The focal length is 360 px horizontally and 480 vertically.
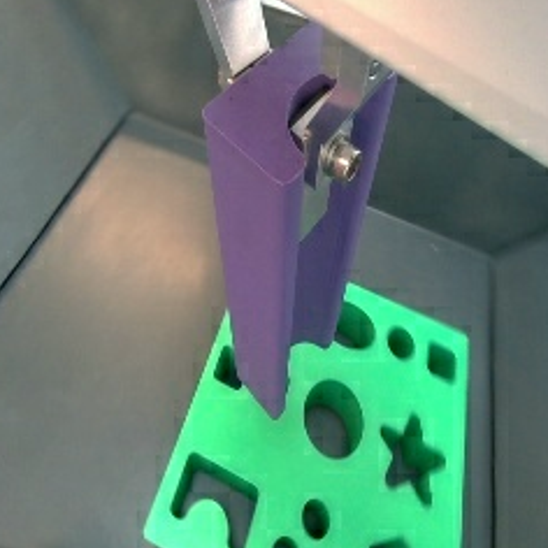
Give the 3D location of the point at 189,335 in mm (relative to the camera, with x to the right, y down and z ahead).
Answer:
(-93, 51, 395)

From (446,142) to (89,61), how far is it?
48.1 centimetres

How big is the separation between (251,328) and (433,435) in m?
0.226

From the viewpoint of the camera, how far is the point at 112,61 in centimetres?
50.8

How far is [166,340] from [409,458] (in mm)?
260

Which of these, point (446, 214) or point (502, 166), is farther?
point (446, 214)

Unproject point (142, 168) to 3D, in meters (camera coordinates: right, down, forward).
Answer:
(-0.183, -0.110, 0.495)

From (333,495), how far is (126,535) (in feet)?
0.592

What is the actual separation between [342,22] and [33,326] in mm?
420

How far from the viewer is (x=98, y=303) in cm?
40.1

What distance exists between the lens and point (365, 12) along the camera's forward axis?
0.243 ft

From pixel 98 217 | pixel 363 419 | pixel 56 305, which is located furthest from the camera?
pixel 98 217

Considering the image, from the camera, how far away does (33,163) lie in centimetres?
43.4

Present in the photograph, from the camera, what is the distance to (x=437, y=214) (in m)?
0.474

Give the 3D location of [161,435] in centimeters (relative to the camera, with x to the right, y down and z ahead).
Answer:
(-10.9, 11.8, 34.8)

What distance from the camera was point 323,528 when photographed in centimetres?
29.5

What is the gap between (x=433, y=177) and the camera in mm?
452

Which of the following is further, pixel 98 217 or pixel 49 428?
pixel 98 217

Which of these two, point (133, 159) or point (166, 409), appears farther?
point (133, 159)

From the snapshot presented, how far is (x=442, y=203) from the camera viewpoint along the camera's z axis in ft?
1.524

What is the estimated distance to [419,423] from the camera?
32.6 cm

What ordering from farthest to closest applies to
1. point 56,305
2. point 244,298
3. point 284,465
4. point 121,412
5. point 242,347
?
point 56,305, point 121,412, point 284,465, point 242,347, point 244,298

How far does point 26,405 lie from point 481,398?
18.46 inches
